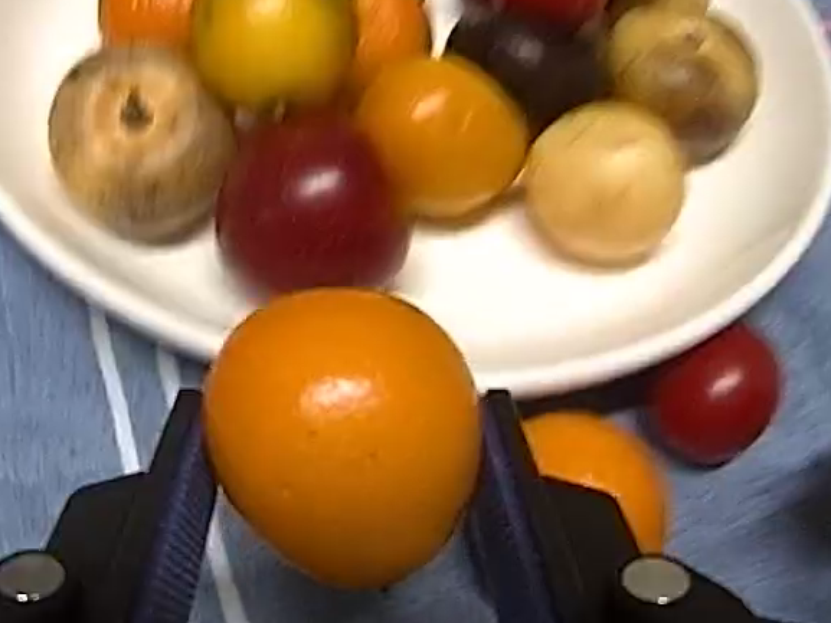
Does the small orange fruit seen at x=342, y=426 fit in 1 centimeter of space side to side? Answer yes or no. No.
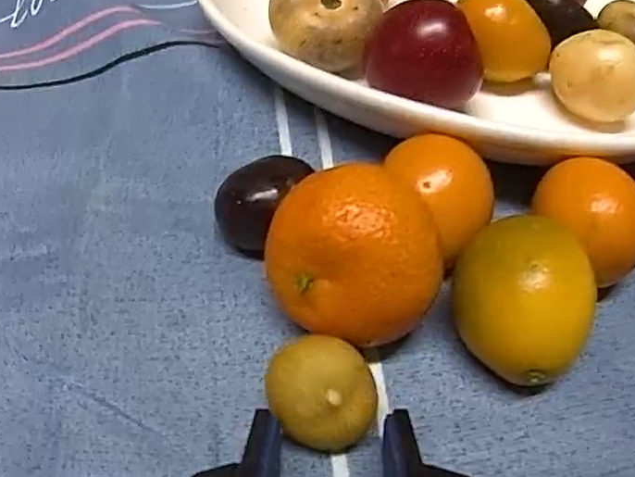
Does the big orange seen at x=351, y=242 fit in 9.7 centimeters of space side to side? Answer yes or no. Yes.
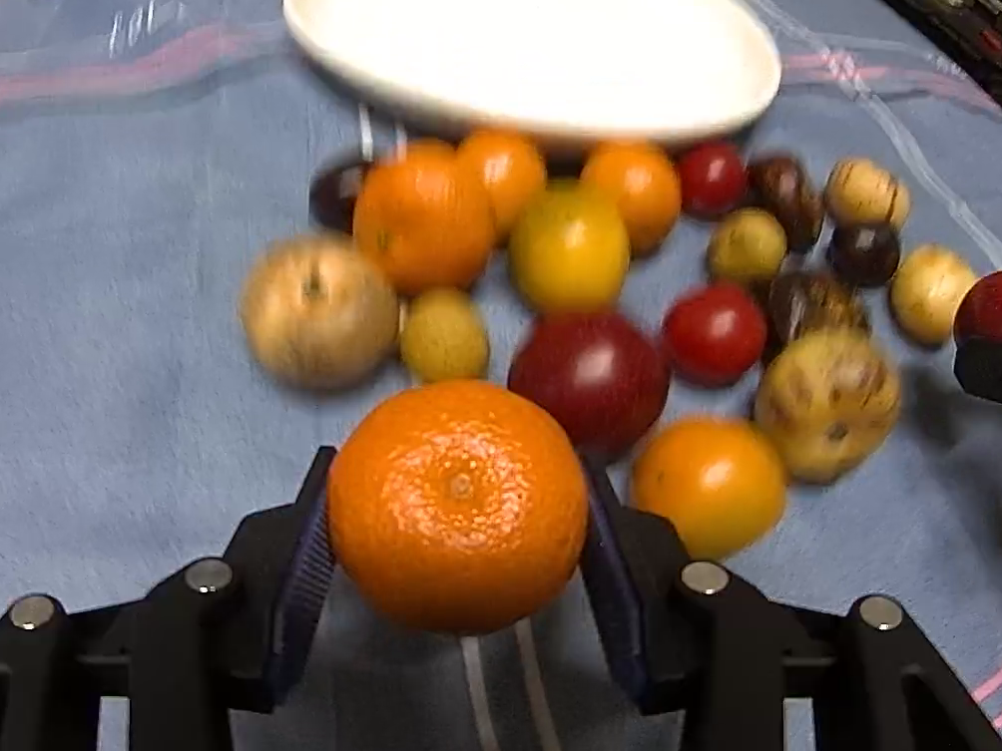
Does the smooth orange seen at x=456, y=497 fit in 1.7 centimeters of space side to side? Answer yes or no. No.
